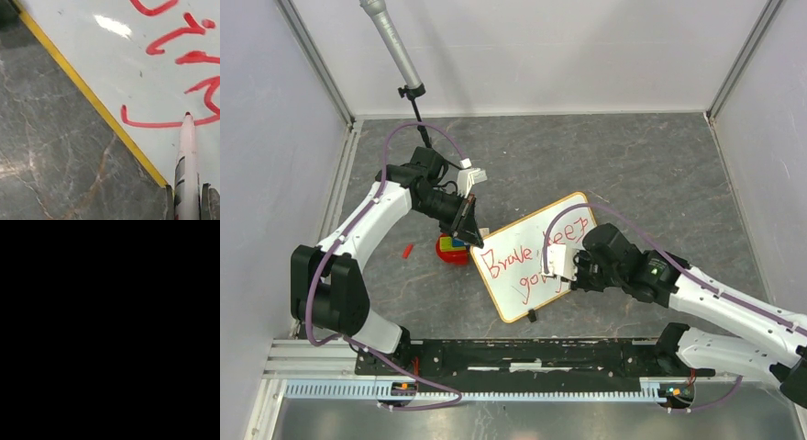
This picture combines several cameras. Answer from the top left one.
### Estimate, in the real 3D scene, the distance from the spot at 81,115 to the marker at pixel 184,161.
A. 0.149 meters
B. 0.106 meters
B.

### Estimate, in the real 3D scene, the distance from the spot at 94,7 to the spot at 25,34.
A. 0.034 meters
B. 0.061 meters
B.

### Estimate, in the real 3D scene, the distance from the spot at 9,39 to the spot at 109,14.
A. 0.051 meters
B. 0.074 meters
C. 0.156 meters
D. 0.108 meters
B.

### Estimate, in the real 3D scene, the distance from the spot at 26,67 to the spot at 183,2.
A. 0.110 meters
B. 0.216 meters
A.

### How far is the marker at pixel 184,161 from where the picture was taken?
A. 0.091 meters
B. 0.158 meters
B.

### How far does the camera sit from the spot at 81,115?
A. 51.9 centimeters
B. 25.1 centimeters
B.

